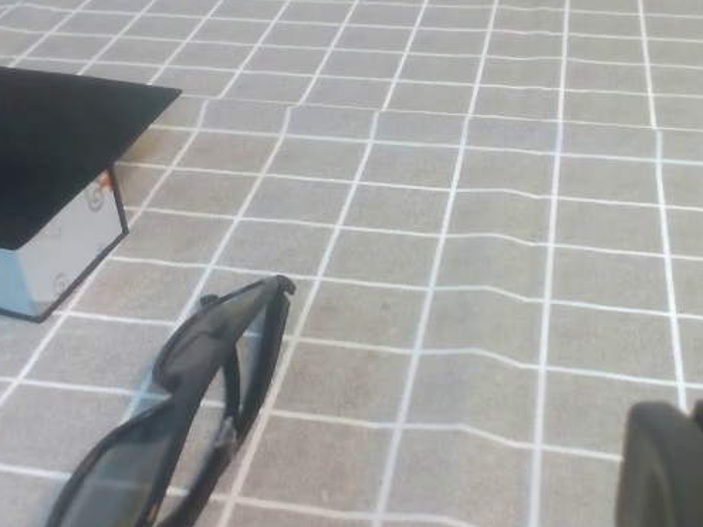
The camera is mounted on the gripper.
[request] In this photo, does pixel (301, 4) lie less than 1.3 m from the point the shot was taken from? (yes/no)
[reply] yes
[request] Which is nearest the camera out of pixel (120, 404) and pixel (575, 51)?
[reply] The closer one is pixel (120, 404).
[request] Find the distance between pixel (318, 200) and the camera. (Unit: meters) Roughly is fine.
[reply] It's about 0.42 m away.
